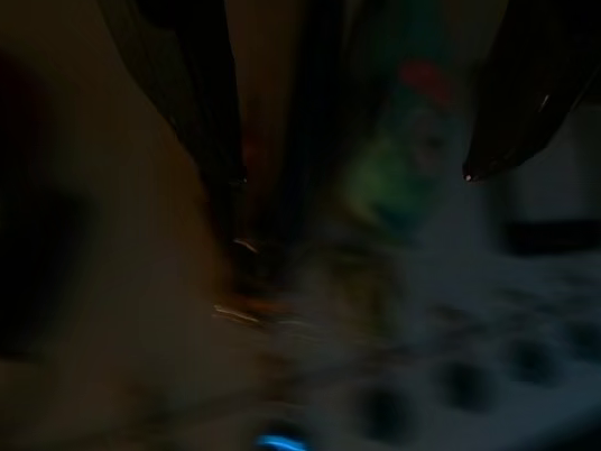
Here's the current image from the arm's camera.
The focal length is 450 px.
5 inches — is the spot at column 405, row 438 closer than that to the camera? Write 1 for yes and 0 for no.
0
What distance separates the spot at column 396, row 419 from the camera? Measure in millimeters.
181 millimeters
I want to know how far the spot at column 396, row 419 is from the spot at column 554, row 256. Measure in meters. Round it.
0.13 meters
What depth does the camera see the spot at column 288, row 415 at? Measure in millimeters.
164 millimeters
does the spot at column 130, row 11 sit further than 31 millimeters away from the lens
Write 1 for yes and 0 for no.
1
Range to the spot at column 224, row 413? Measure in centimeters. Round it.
15 centimeters
